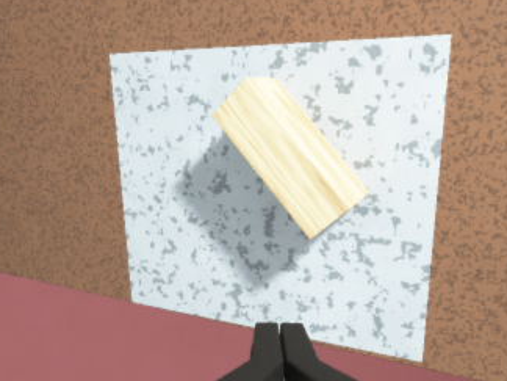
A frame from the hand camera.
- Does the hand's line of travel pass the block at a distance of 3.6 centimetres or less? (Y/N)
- N
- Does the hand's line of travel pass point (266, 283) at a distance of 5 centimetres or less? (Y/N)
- N
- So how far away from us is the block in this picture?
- Approximately 38.5 centimetres.
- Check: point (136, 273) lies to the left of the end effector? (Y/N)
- Y
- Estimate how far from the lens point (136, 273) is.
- Looks like 57.4 centimetres.
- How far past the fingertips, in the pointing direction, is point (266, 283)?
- 32.4 centimetres more.
